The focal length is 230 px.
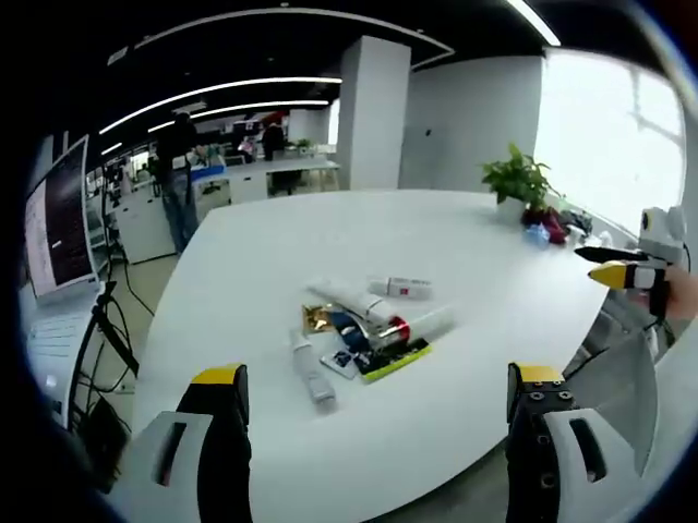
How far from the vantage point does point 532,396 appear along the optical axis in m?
0.07

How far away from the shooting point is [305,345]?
0.952 ft

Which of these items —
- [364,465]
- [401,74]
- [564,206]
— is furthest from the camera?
[401,74]

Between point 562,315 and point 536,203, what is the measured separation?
0.69 m

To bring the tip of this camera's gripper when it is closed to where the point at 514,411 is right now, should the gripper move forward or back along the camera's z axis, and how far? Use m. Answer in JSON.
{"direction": "back", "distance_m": 0.053}

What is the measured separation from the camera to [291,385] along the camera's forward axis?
0.26 m

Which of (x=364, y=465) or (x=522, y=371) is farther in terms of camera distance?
(x=364, y=465)

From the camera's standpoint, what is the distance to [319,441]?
0.20 metres

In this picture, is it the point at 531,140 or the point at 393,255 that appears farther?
the point at 531,140

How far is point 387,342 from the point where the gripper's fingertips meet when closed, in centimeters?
19.3

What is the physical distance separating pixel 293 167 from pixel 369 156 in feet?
3.12

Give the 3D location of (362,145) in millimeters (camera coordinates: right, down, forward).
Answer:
(-111, -1492, 2521)

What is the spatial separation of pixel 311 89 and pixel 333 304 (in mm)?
6138

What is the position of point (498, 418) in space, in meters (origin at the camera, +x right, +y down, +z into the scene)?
(0.166, 0.196, 0.221)

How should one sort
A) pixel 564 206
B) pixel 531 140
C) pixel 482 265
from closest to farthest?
pixel 482 265
pixel 564 206
pixel 531 140

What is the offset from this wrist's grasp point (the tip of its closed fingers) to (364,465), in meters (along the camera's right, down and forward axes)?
(-0.005, 0.158, 0.055)

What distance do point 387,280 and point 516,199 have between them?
834 millimetres

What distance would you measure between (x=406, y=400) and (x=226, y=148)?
15.205 feet

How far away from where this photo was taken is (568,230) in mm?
883

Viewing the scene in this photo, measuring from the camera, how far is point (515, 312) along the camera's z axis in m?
0.41

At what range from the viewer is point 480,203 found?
1.25 meters

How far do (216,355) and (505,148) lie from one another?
2.86 m

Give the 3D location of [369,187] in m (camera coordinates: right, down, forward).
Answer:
(-0.033, -1.052, 2.892)

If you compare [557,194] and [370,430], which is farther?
[557,194]

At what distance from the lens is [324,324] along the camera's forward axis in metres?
0.36

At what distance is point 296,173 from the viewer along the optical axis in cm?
296.1

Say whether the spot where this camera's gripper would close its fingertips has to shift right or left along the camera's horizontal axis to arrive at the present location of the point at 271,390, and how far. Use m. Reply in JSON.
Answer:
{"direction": "left", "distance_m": 0.128}
